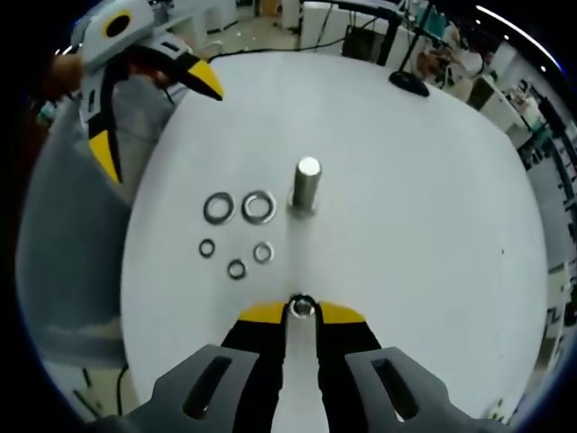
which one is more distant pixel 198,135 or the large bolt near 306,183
pixel 198,135

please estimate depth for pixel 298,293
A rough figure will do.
16cm

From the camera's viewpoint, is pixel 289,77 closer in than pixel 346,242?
no

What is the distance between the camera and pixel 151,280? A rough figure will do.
15cm

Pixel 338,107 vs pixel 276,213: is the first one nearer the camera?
no

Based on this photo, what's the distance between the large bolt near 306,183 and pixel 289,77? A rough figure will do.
27cm

